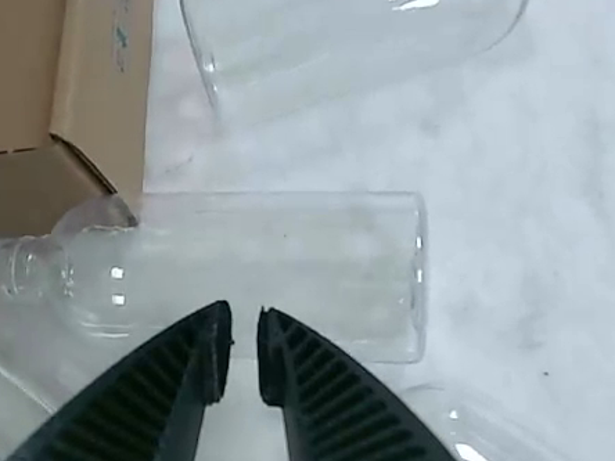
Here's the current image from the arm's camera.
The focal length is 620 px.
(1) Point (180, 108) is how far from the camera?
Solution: 0.240m
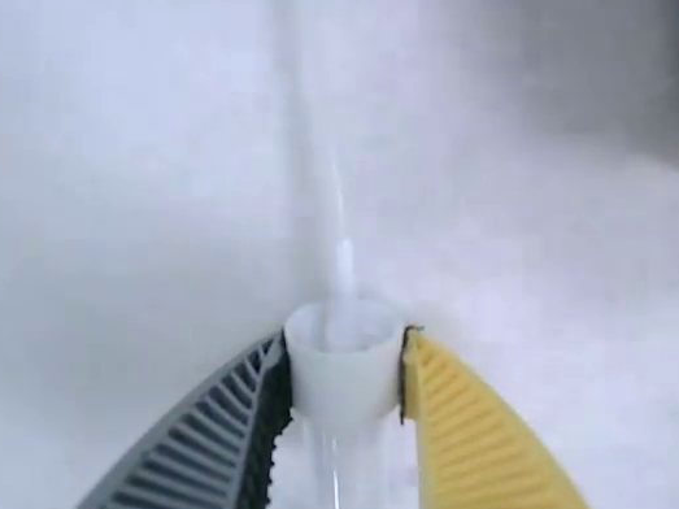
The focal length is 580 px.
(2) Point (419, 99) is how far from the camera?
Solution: 0.113m
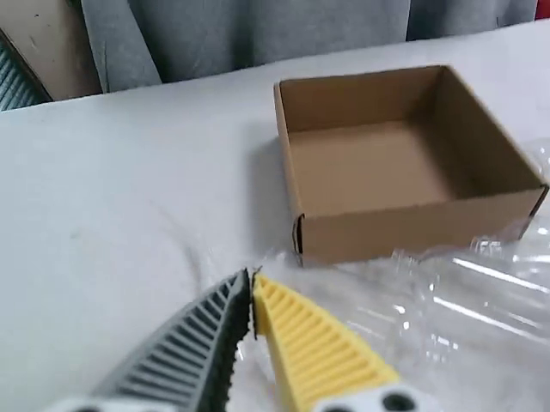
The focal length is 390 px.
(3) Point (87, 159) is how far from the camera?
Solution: 0.420m
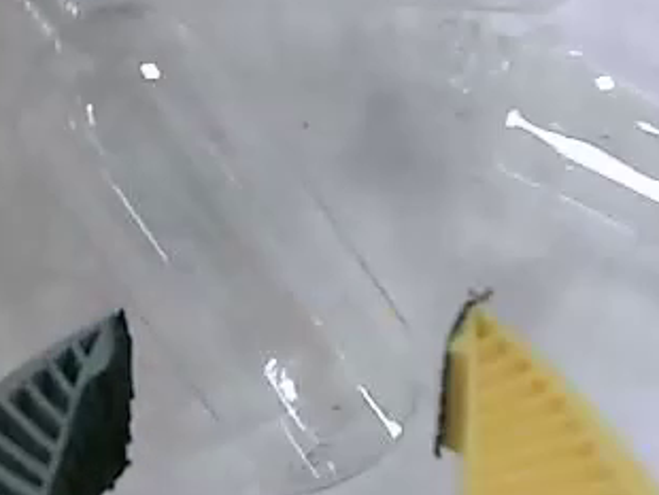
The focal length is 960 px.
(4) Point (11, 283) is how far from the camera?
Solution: 0.200m
